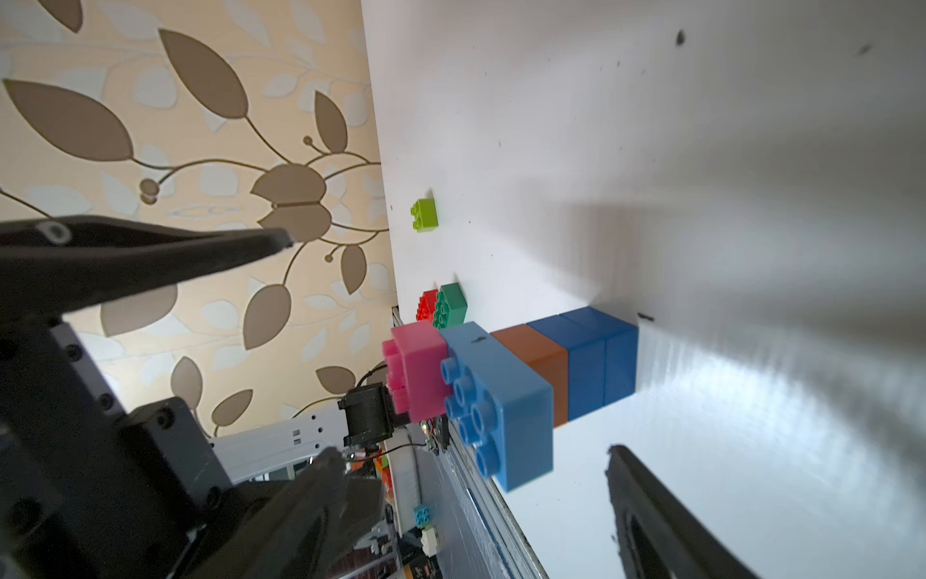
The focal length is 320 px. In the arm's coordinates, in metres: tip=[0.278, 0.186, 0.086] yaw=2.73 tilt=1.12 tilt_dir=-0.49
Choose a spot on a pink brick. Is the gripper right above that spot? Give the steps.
Pink brick: pixel (416, 348)
Spot straight below the gripper: (495, 458)
Offset right in the picture ≈ -0.048 m
Offset up in the picture ≈ 0.012 m
Picture right, in the arm's axes = (cos(yaw), sin(yaw)) = (cos(2.73), sin(2.73)) = (-0.916, 0.400)
Picture up, in the arm's axes = (-sin(yaw), cos(yaw)) = (-0.400, -0.916)
Move = offset right × picture right + offset up × picture up = -0.048 × (-0.916, 0.400) + 0.012 × (-0.400, -0.916) = (0.039, -0.030) m
Target = tip + move = (0.278, 0.186) + (0.039, -0.030) = (0.317, 0.156) m
Distance to move = √(0.039² + (-0.030)²) = 0.049 m
Lined up (within 0.02 m)? 0.049 ≥ 0.02, so no
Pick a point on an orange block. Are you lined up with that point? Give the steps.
Orange block: pixel (528, 344)
Spot straight below the gripper: (495, 458)
Offset right in the picture ≈ -0.025 m (measured parallel to the ground, though from here the point appears right of the landing spot)
Offset up in the picture ≈ 0.017 m
Picture right, in the arm's axes = (cos(yaw), sin(yaw)) = (cos(2.73), sin(2.73)) = (-0.916, 0.400)
Picture up, in the arm's axes = (-sin(yaw), cos(yaw)) = (-0.400, -0.916)
Move = offset right × picture right + offset up × picture up = -0.025 × (-0.916, 0.400) + 0.017 × (-0.400, -0.916) = (0.016, -0.026) m
Target = tip + move = (0.278, 0.186) + (0.016, -0.026) = (0.294, 0.160) m
Distance to move = √(0.016² + (-0.026)²) = 0.031 m
Lined up (within 0.02 m)? 0.031 ≥ 0.02, so no
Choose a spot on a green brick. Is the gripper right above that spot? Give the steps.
Green brick: pixel (422, 210)
Spot straight below the gripper: (495, 458)
Offset right in the picture ≈ -0.276 m
Offset up in the picture ≈ 0.020 m
Picture right, in the arm's axes = (cos(yaw), sin(yaw)) = (cos(2.73), sin(2.73)) = (-0.916, 0.400)
Picture up, in the arm's axes = (-sin(yaw), cos(yaw)) = (-0.400, -0.916)
Move = offset right × picture right + offset up × picture up = -0.276 × (-0.916, 0.400) + 0.020 × (-0.400, -0.916) = (0.245, -0.129) m
Target = tip + move = (0.278, 0.186) + (0.245, -0.129) = (0.523, 0.057) m
Distance to move = √(0.245² + (-0.129)²) = 0.277 m
Lined up (within 0.02 m)? 0.277 ≥ 0.02, so no
